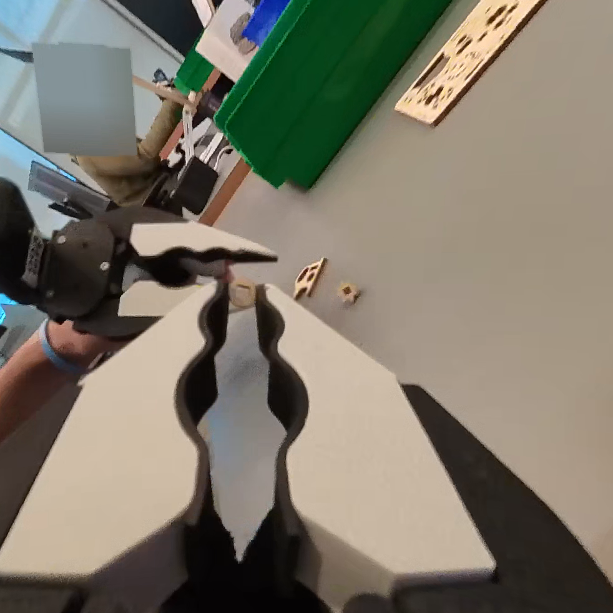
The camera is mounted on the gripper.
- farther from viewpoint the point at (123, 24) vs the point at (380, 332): The point at (123, 24)
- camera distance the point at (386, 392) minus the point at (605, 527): -4.2 centimetres
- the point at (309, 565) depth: 6.9 centimetres
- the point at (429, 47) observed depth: 45.5 centimetres
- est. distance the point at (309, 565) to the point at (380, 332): 20.6 centimetres
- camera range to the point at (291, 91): 46.4 centimetres
